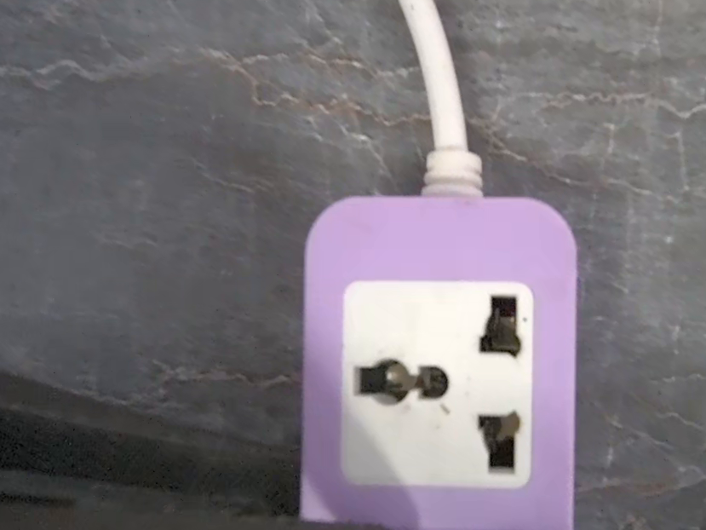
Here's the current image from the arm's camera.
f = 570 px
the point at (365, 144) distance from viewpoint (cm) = 14
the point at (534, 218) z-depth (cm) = 10
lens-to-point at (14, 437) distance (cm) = 10
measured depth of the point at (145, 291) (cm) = 15
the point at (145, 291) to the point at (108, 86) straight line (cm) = 5
